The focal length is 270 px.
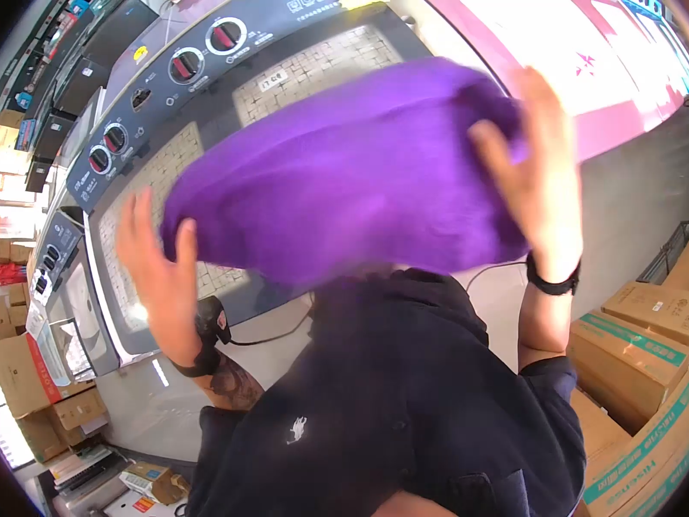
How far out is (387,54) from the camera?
1.046 ft

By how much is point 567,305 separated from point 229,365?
43.3 cm

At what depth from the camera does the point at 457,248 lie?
0.955 ft

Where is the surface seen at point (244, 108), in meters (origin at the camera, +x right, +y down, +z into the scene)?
(-0.166, -0.246, 0.363)

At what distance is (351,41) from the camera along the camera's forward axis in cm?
32.6

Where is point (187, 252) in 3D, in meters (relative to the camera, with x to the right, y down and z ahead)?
(-0.160, -0.005, 0.234)

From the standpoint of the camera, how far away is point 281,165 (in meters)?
0.232

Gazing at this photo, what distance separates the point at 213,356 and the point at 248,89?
16.24 inches

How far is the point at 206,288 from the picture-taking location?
1.291 ft

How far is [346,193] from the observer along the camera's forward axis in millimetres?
252

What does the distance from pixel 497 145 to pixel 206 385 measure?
398mm

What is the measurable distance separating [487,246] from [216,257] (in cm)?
34.1

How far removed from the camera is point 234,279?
383mm

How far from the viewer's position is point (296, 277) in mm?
315

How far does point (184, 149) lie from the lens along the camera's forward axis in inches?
15.31

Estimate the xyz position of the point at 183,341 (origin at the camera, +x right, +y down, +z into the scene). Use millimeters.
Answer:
(-165, 85, 226)

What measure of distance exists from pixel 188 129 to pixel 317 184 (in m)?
0.347

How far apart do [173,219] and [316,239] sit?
0.168m
